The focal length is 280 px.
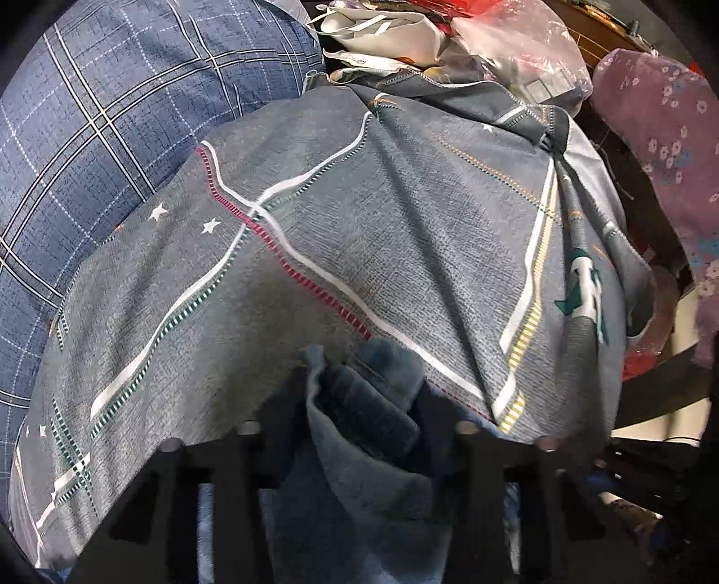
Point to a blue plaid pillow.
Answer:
(113, 112)

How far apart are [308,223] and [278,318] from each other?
0.226 ft

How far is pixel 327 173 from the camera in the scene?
197 mm

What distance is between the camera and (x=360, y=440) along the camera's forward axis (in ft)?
0.343

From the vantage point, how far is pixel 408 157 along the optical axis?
0.668ft

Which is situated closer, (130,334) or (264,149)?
(130,334)

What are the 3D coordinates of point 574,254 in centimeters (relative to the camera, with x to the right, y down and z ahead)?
(17.9, -3.9, 17.5)

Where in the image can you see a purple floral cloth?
(665, 135)

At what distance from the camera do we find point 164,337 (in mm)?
135

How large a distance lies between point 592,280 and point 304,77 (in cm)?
44.9

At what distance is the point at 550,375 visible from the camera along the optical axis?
0.130m

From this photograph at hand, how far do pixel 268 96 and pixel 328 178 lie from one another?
232 millimetres

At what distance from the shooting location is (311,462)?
93mm

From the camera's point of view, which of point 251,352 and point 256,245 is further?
point 256,245

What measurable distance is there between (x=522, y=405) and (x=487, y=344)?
0.132ft

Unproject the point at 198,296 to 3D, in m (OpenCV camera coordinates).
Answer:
(-0.098, -0.003, 0.149)

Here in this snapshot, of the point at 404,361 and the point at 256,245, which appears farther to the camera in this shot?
the point at 256,245

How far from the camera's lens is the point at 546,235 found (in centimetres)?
18.8

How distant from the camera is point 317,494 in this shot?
91mm
